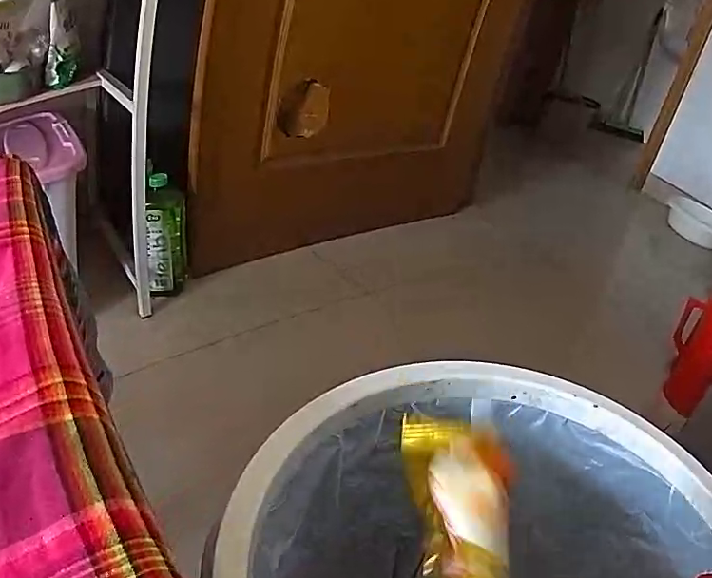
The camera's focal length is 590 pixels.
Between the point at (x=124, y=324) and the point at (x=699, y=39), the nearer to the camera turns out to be the point at (x=124, y=324).
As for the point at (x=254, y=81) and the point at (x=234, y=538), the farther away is the point at (x=254, y=81).
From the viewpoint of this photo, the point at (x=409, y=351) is 106.9 cm away.
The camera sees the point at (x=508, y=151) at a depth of 227.0 cm.
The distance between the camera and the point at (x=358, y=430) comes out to 26.0 cm.
